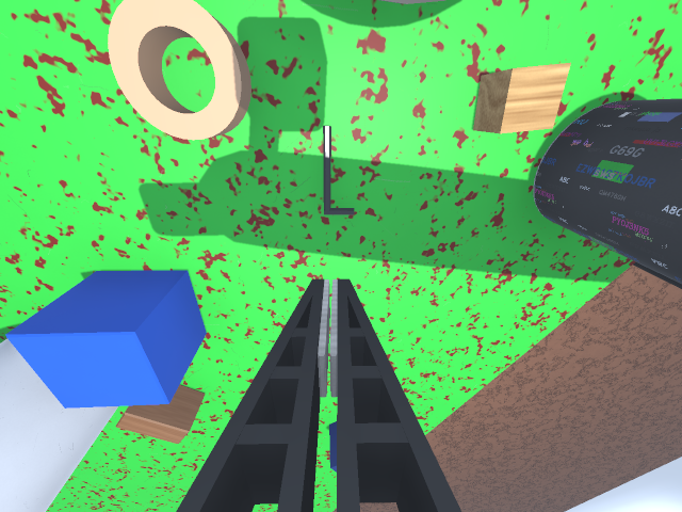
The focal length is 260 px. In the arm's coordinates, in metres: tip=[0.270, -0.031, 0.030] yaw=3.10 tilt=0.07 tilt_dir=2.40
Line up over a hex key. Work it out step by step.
Hex key: at (328, 176)
Where the gripper would land: (327, 217)
Offset right in the picture: about 0.001 m
Offset up in the picture: about 0.028 m
Picture right, in the arm's axes = (cos(yaw), sin(yaw)) = (cos(3.10), sin(3.10)) = (-0.999, 0.042)
Picture up, in the arm's axes = (-sin(yaw), cos(yaw)) = (-0.042, -0.999)
Move = offset right * picture right + offset up * picture up = 0.001 * (-0.999, 0.042) + 0.028 * (-0.042, -0.999) = (-0.002, -0.028) m
Target = tip + move = (0.270, -0.031) + (-0.002, -0.028) = (0.268, -0.059) m
Length of the move = sqrt((-0.002)^2 + (-0.028)^2) = 0.028 m
Lined up before the move (within 0.02 m)? 0.028 >= 0.02, so no
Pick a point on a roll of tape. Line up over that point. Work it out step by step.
Roll of tape: at (143, 73)
Where the gripper would land: (327, 217)
Offset right in the picture: about -0.081 m
Offset up in the picture: about 0.076 m
Picture right, in the arm's axes = (cos(yaw), sin(yaw)) = (cos(3.10), sin(3.10)) = (-0.999, 0.042)
Picture up, in the arm's axes = (-sin(yaw), cos(yaw)) = (-0.042, -0.999)
Move = offset right * picture right + offset up * picture up = -0.081 * (-0.999, 0.042) + 0.076 * (-0.042, -0.999) = (0.078, -0.079) m
Target = tip + move = (0.270, -0.031) + (0.078, -0.079) = (0.348, -0.110) m
Length of the move = sqrt(0.078^2 + (-0.079)^2) = 0.111 m
Lined up before the move (within 0.02 m)? 0.111 >= 0.02, so no
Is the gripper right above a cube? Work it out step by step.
Cube: at (520, 98)
Where the gripper would land: (327, 217)
Offset right in the picture: about 0.091 m
Offset up in the picture: about 0.068 m
Picture right, in the arm's axes = (cos(yaw), sin(yaw)) = (cos(3.10), sin(3.10)) = (-0.999, 0.042)
Picture up, in the arm's axes = (-sin(yaw), cos(yaw)) = (-0.042, -0.999)
Move = offset right * picture right + offset up * picture up = 0.091 * (-0.999, 0.042) + 0.068 * (-0.042, -0.999) = (-0.094, -0.064) m
Target = tip + move = (0.270, -0.031) + (-0.094, -0.064) = (0.176, -0.095) m
Length of the move = sqrt((-0.094)^2 + (-0.064)^2) = 0.114 m
Lined up (within 0.02 m)? 0.114 >= 0.02, so no
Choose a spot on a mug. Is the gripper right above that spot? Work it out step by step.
Mug: at (38, 436)
Where the gripper would land: (327, 217)
Offset right in the picture: about -0.169 m
Offset up in the picture: about -0.102 m
Picture right, in the arm's axes = (cos(yaw), sin(yaw)) = (cos(3.10), sin(3.10)) = (-0.999, 0.042)
Picture up, in the arm's axes = (-sin(yaw), cos(yaw)) = (-0.042, -0.999)
Move = offset right * picture right + offset up * picture up = -0.169 * (-0.999, 0.042) + (-0.102) * (-0.042, -0.999) = (0.173, 0.095) m
Target = tip + move = (0.270, -0.031) + (0.173, 0.095) = (0.443, 0.064) m
Length of the move = sqrt(0.173^2 + 0.095^2) = 0.197 m
Lined up (within 0.02 m)? 0.197 >= 0.02, so no
